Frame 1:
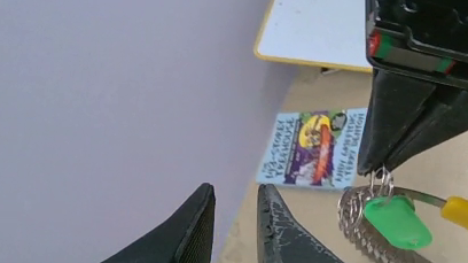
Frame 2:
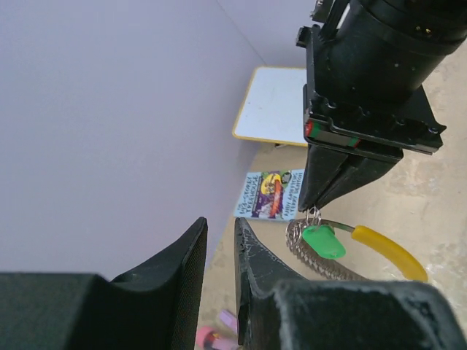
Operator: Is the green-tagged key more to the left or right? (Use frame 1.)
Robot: Right
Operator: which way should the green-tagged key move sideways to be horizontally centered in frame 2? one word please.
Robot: Left
